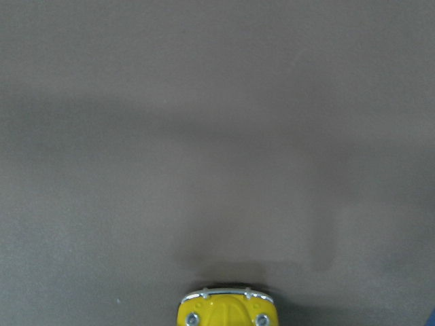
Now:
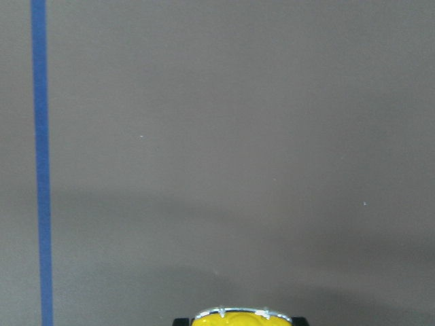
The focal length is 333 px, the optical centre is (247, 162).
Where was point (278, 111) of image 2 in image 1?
out of view
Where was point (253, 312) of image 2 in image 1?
moved
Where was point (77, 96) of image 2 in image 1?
out of view
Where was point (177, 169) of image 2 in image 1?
out of view
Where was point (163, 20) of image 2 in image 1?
out of view
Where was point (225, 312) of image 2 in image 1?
moved
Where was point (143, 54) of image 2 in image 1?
out of view
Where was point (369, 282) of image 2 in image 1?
out of view
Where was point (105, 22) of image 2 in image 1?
out of view
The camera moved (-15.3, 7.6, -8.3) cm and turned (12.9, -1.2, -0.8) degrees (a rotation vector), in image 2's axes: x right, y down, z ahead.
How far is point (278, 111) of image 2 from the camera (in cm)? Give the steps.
Match in image 1: out of view, so can't triangulate
Depth ≈ 22.4 cm
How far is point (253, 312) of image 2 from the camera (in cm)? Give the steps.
Match in image 1: it moved, so can't triangulate
Depth ≈ 16.2 cm
